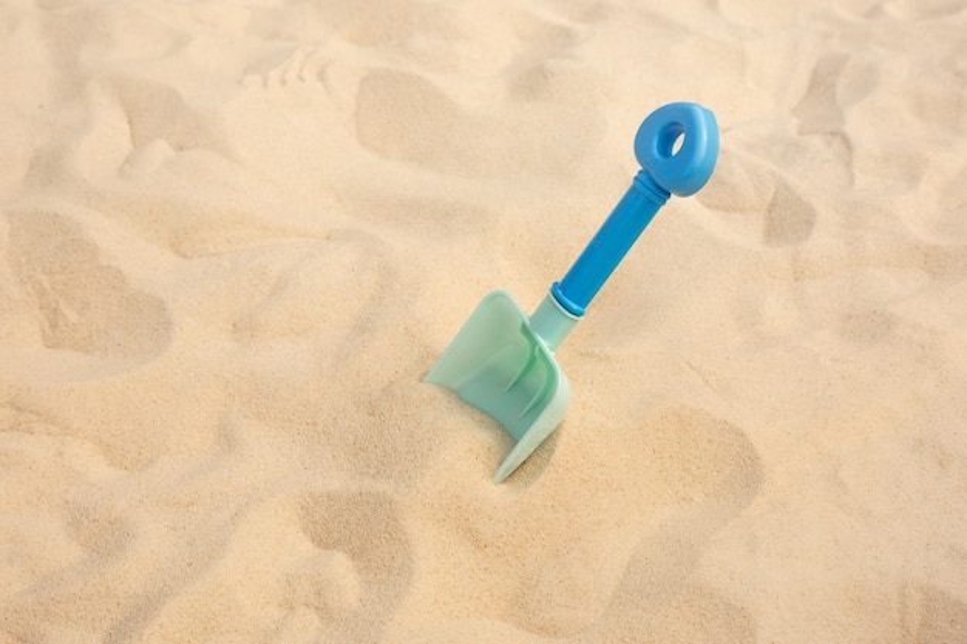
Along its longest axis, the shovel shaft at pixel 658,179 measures 0.6 feet.
